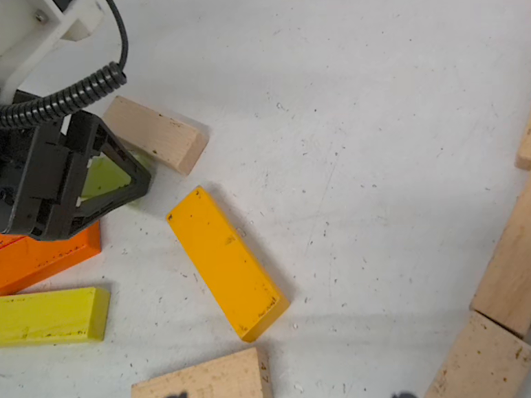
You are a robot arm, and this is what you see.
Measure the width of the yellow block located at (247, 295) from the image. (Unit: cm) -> My estimate is 3.0 centimeters.
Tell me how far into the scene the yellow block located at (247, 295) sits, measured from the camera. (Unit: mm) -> About 249 millimeters from the camera.
